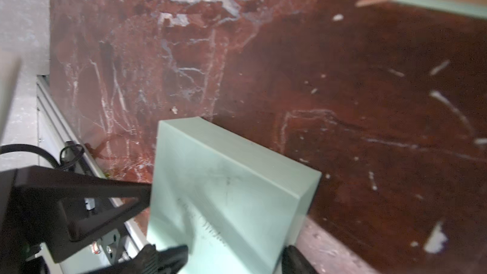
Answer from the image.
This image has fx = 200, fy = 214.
Lateral offset, tool tip to the mint-green box at pixel [225, 180] in cm? right 0.4
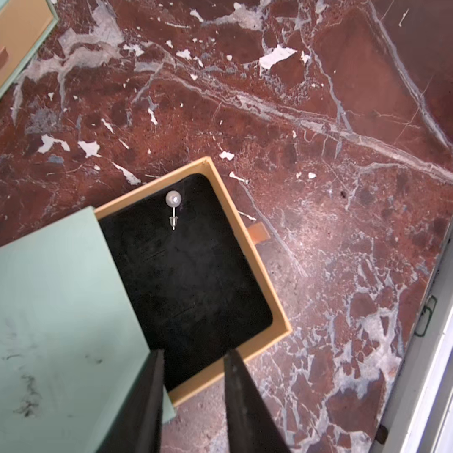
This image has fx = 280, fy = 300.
Lateral offset, tool tip to the black-lined tan cardboard drawer at pixel [185, 281] in cm? left 0.4
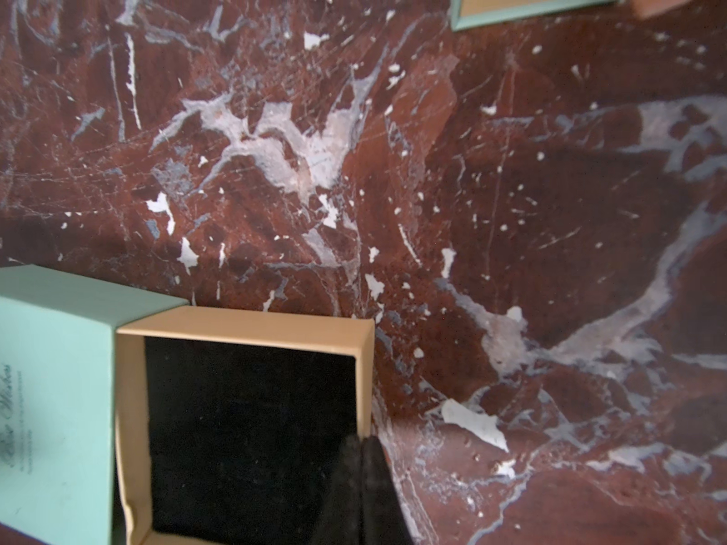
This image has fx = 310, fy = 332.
Lateral offset, tool tip to the mint-green sleeve at pixel [27, 367] in cm? left 12.4
